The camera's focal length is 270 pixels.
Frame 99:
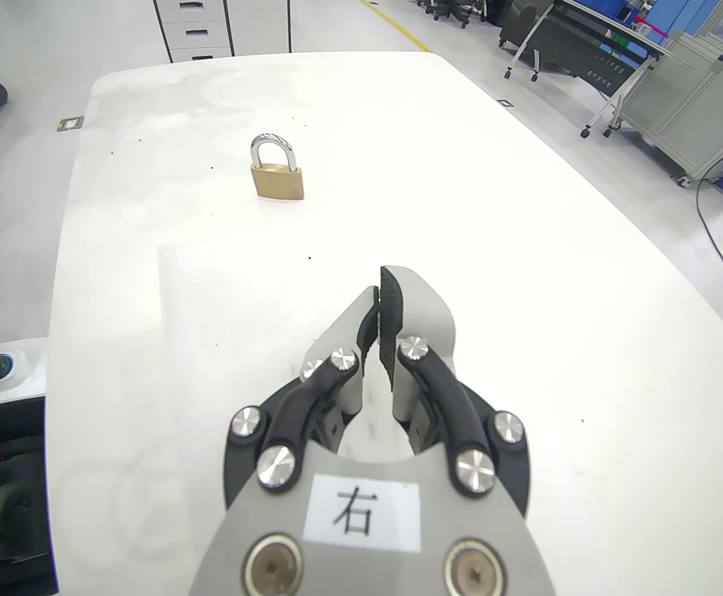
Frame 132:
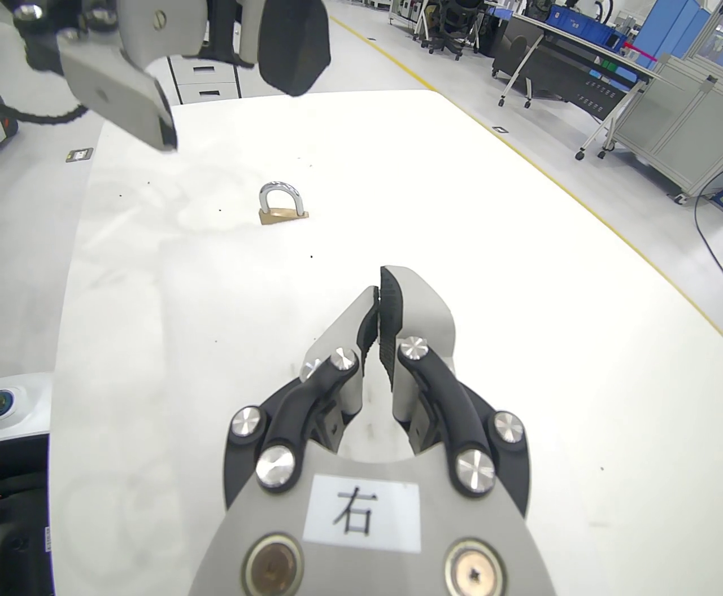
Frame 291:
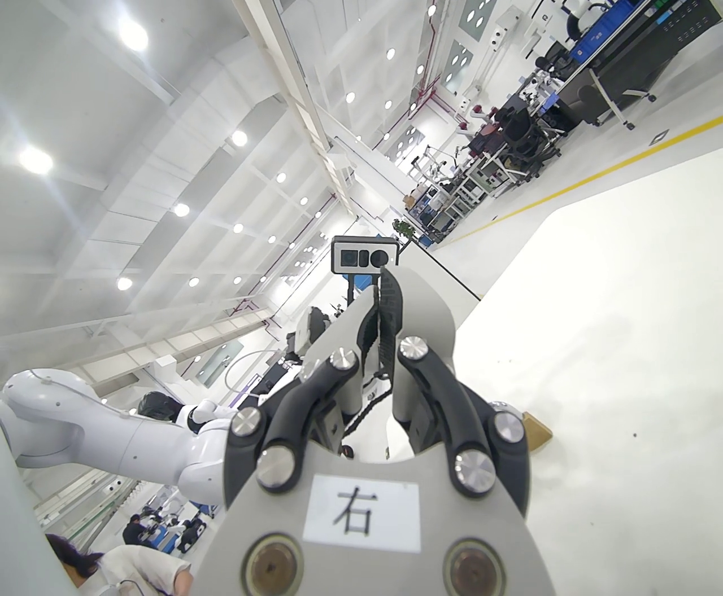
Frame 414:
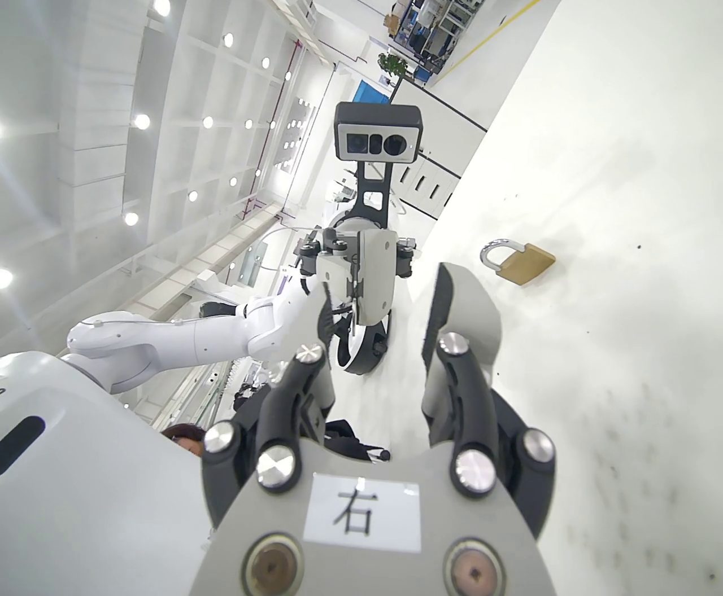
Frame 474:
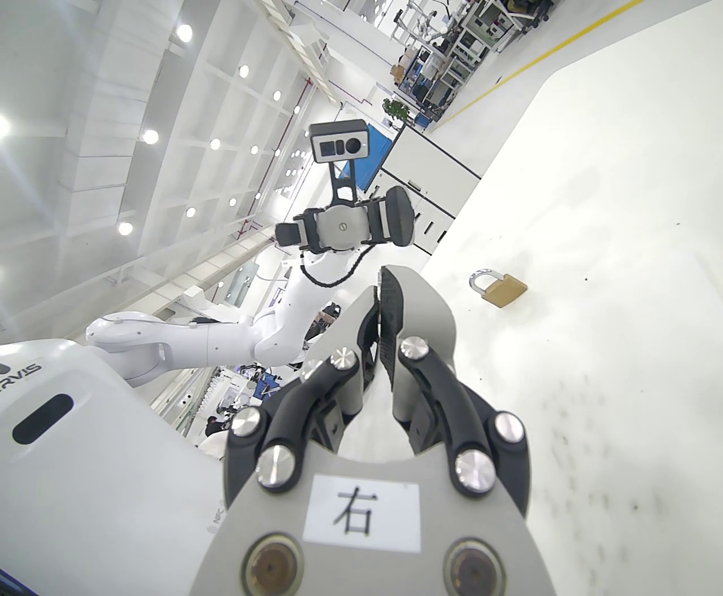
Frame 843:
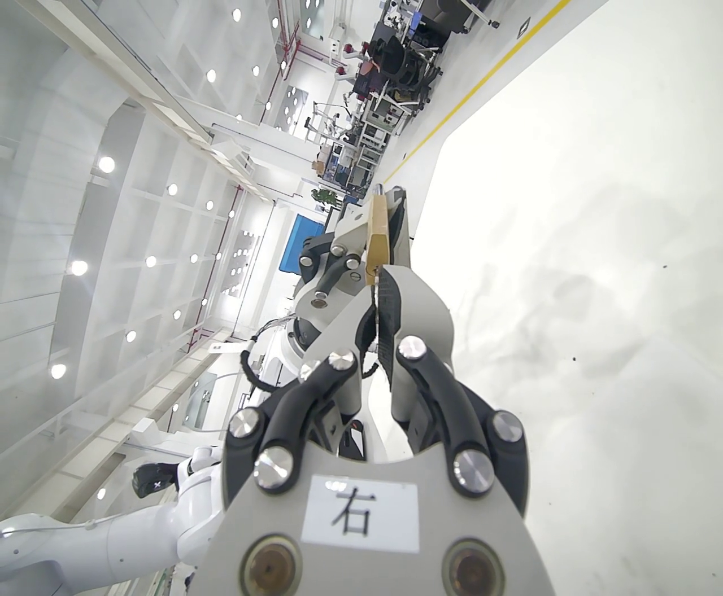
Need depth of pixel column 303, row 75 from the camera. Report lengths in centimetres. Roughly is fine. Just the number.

572

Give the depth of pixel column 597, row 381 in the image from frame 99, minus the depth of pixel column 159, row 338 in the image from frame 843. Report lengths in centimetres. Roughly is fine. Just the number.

-452

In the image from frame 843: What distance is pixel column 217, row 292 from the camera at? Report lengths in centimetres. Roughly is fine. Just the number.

596

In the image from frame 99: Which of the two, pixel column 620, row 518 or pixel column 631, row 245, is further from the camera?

pixel column 631, row 245

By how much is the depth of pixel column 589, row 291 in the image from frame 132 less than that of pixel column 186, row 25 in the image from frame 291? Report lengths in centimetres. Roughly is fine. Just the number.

186

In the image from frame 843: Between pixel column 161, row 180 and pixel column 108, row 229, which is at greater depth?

pixel column 161, row 180

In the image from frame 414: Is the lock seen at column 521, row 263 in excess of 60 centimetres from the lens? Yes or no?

No.

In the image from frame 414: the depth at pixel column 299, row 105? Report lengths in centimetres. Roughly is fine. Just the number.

582

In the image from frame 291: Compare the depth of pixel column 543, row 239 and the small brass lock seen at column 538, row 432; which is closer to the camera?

small brass lock seen at column 538, row 432

